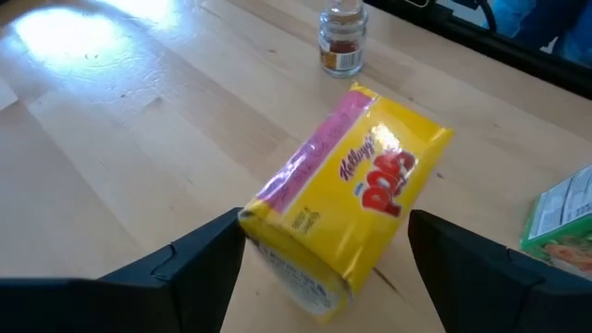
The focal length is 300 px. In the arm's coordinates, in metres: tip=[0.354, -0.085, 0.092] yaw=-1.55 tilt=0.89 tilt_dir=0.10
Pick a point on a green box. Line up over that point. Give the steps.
Green box: at (556, 240)
Where the gripper would land: (326, 221)
Offset right in the image ≈ 0.129 m
Offset up in the image ≈ 0.011 m (measured parallel to the ground, though from here the point appears below the landing spot)
Image right, in the arm's axes = (cos(yaw), sin(yaw)) = (cos(-1.55), sin(-1.55)) = (0.021, -1.000)
Image up, in the arm's axes = (-sin(yaw), cos(yaw)) = (1.000, 0.021)
Move = offset right × image right + offset up × image up = 0.129 × (0.021, -1.000) + 0.011 × (1.000, 0.021) = (0.014, -0.129) m
Target = tip + move = (0.354, -0.085) + (0.014, -0.129) = (0.368, -0.214) m
Length of the move = √(0.014² + (-0.129)²) = 0.130 m
Already lined up (within 0.02 m)? 0.130 ≥ 0.02, so no
